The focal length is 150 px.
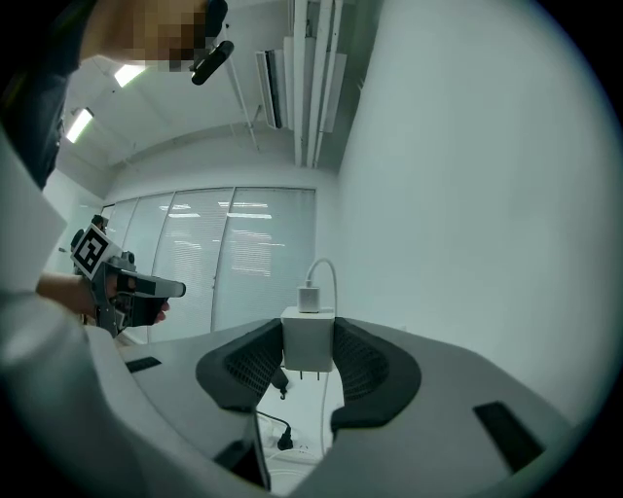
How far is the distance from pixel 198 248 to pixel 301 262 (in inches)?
52.06

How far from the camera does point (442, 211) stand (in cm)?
32.4

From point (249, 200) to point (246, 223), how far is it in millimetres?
315

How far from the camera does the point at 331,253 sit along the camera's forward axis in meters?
1.584

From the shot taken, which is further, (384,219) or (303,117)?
(303,117)

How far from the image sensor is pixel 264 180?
181.8 centimetres

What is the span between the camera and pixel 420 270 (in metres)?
0.415

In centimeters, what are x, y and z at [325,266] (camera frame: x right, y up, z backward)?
(15.3, -20.8, -154.5)

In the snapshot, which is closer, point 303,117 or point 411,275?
point 411,275

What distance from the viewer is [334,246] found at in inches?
63.16

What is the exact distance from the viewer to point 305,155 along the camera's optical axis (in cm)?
175.3

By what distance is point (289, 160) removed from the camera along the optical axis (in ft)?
6.264

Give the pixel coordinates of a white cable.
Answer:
(334,283)

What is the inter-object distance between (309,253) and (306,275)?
0.247 metres

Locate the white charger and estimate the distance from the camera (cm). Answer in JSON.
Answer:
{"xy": [309, 341], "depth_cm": 9.5}

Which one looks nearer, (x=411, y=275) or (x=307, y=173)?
(x=411, y=275)

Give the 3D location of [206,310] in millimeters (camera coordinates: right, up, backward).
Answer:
(-1201, -730, -1408)

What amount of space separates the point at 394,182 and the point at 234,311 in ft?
5.851

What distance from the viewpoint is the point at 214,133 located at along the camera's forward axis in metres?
2.054
